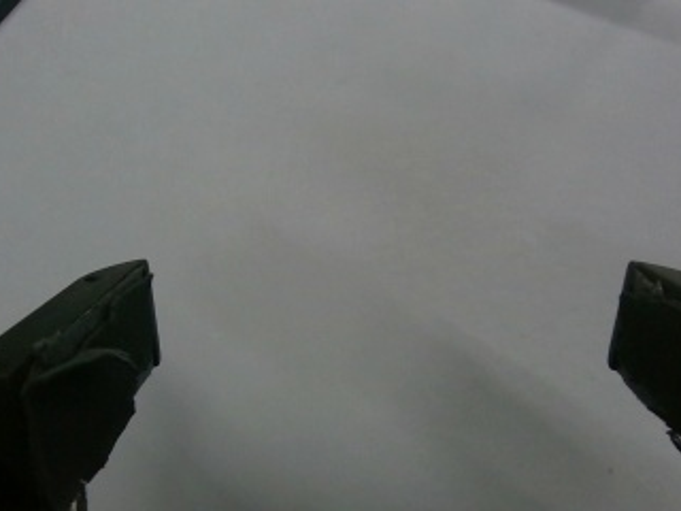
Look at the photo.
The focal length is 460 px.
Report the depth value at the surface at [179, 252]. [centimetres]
~17 cm
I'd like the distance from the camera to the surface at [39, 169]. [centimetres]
~19 cm
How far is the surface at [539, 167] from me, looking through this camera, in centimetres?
~16 cm
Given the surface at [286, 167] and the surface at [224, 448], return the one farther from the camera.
The surface at [286, 167]
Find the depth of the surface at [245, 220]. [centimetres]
~17 cm
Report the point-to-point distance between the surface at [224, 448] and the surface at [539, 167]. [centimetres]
~14 cm
